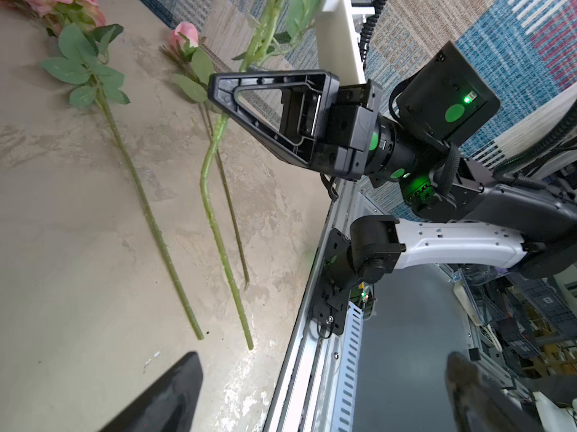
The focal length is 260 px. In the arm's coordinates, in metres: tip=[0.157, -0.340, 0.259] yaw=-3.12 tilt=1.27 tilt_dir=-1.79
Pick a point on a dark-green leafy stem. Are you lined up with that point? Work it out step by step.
Dark-green leafy stem: pixel (146, 205)
Going straight down, the gripper lands at: (166, 423)
Error right in the picture ≈ -0.102 m
Error up in the picture ≈ 0.201 m
Picture right, in the arm's axes = (cos(yaw), sin(yaw)) = (cos(-3.12), sin(-3.12)) = (-1.000, -0.022)
Picture up, in the arm's axes = (-sin(yaw), cos(yaw)) = (0.022, -1.000)
Move = error right × picture right + error up × picture up = -0.102 × (-1.000, -0.022) + 0.201 × (0.022, -1.000) = (0.106, -0.199) m
Goal = tip + move = (0.157, -0.340) + (0.106, -0.199) = (0.263, -0.539) m
Distance to move = √(0.106² + (-0.199)²) = 0.225 m
Lined up (within 0.02 m)? 0.225 ≥ 0.02, so no
